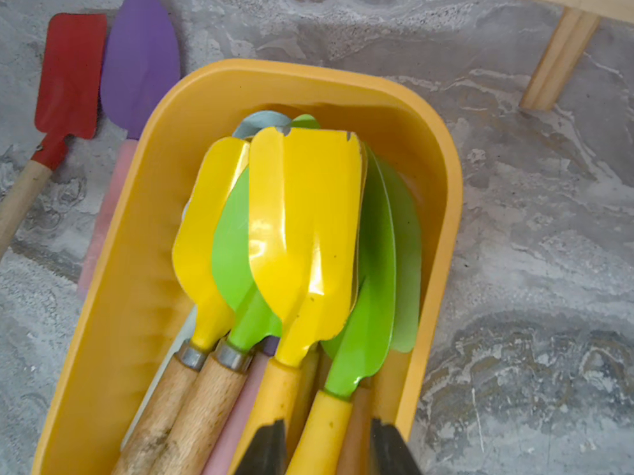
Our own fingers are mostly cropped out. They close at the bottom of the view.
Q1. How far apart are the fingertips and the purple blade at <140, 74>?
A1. 292 mm

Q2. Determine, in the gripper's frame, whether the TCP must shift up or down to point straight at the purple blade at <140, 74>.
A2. up

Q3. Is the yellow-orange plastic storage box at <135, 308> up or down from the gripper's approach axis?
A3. down

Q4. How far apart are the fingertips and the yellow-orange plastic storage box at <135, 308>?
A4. 177 mm

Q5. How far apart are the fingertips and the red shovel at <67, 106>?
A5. 336 mm

